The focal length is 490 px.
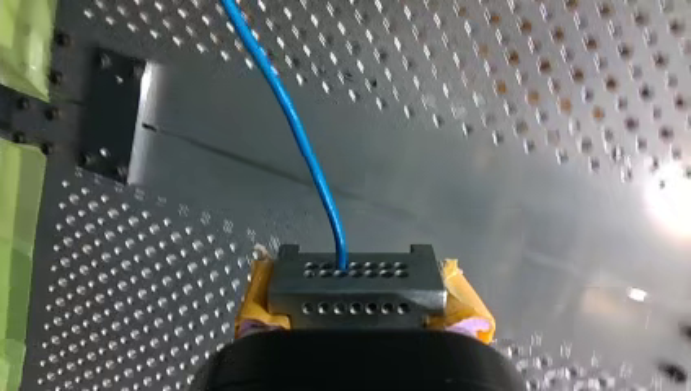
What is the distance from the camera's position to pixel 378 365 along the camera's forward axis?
7.6cm

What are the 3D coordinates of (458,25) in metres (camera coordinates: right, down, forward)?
(0.070, -0.116, 0.310)

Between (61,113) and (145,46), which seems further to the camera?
(61,113)

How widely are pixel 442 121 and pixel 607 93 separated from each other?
0.322ft

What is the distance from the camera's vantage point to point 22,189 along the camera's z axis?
1.401ft

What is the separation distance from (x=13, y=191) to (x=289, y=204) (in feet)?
0.842

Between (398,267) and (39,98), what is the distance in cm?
40.2

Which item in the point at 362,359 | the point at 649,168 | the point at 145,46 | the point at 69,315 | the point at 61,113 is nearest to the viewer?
the point at 362,359

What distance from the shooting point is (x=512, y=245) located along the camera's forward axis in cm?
32.9

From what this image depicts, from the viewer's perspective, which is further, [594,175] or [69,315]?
[69,315]

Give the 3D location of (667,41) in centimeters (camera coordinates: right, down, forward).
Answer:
(18.4, -9.7, 28.3)

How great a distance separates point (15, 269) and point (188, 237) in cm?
18.6

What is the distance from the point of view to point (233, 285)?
1.286 feet

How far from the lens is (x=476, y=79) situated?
31.4 cm

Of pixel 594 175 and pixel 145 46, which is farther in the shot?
pixel 145 46

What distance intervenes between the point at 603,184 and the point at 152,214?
33.1 cm

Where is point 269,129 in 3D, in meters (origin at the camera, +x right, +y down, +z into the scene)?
(-0.057, -0.058, 0.358)

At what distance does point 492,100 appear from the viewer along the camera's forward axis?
31.4 centimetres

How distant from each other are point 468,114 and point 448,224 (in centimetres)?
7.4

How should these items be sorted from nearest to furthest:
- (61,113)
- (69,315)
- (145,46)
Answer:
(145,46), (61,113), (69,315)

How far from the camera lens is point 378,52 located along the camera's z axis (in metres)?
0.328

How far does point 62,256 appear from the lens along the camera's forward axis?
431 mm

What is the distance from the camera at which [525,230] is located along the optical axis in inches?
12.78
